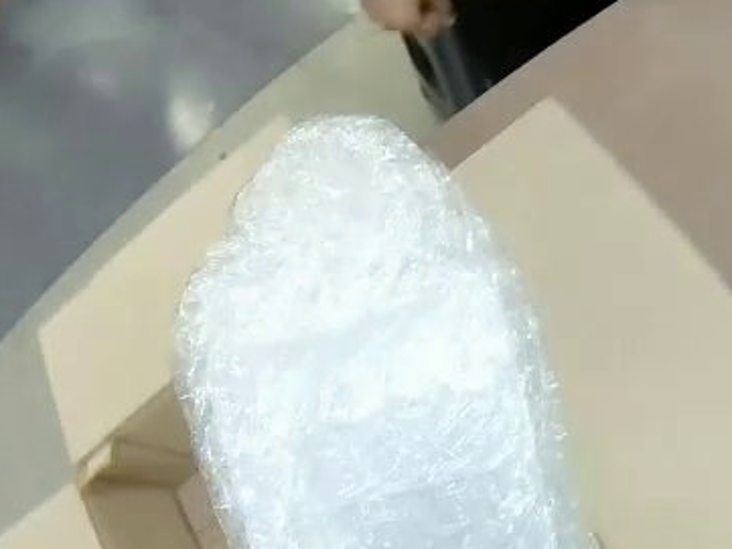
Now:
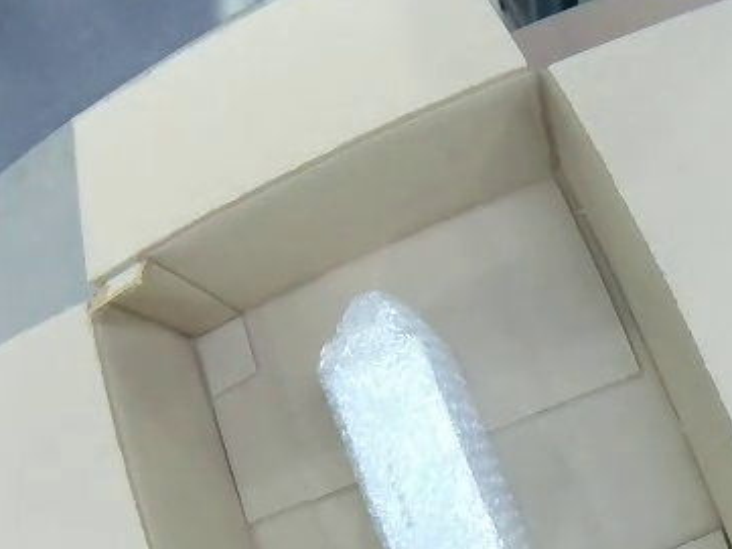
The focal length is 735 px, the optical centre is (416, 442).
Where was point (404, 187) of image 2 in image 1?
hidden
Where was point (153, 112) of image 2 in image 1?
[96, 317]
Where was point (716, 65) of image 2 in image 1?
[512, 188]
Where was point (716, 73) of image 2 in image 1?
[512, 195]
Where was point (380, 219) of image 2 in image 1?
hidden
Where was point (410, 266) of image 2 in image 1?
hidden
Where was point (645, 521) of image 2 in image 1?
out of view
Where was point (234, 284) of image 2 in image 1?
[191, 442]
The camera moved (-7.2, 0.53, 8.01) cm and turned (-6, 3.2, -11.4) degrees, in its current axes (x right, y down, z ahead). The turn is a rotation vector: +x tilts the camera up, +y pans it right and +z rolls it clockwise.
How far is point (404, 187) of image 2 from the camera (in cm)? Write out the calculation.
In image 1: hidden, so can't triangulate
Estimated depth ≈ 36.2 cm
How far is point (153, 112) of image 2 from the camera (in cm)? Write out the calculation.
In image 1: (96, 317)
Lens distortion: too large to triangulate
Estimated depth ≈ 35.4 cm
